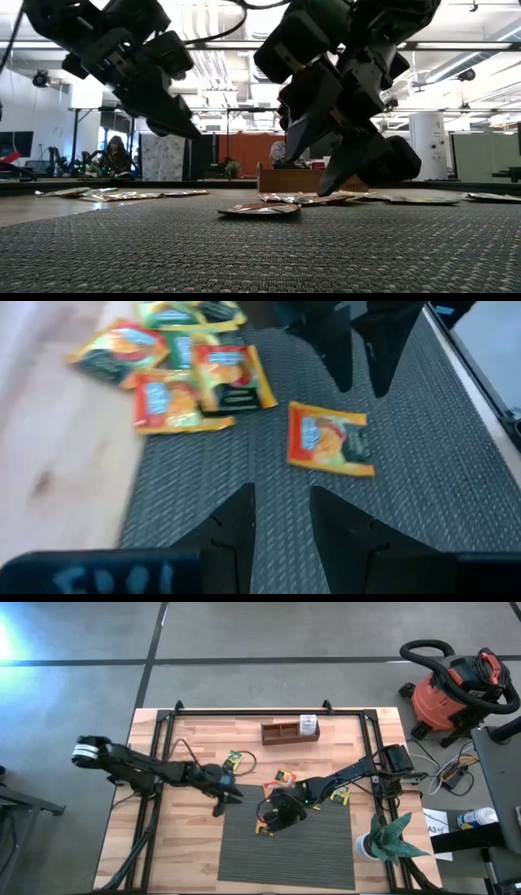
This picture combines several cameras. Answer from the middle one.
> How far is the lone sachet at x=329, y=440 displaced sideways from the gripper fingers?
right: 1.9in
> How far does the hand have to reach forward to get level with the lone sachet at x=329, y=440?
around 5.0in
